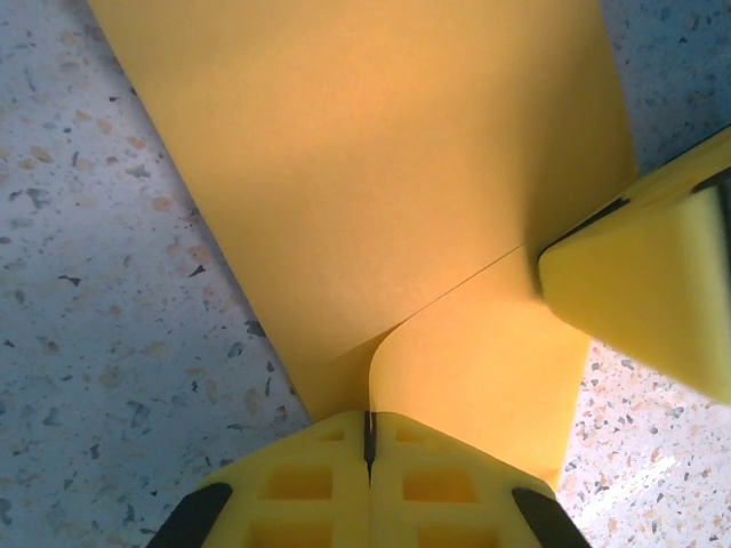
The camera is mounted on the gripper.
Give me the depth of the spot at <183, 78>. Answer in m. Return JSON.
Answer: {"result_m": 0.079}
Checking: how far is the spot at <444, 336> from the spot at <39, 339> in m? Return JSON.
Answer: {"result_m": 0.078}
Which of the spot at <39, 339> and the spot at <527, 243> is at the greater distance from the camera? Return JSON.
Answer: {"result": "spot at <527, 243>"}
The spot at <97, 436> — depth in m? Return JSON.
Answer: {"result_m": 0.082}
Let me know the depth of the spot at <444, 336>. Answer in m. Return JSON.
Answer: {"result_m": 0.097}
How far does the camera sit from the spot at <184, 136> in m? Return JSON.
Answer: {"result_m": 0.081}
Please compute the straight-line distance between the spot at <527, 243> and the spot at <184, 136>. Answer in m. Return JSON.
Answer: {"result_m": 0.074}
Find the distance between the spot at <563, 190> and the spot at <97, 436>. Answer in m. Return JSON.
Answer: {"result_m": 0.109}
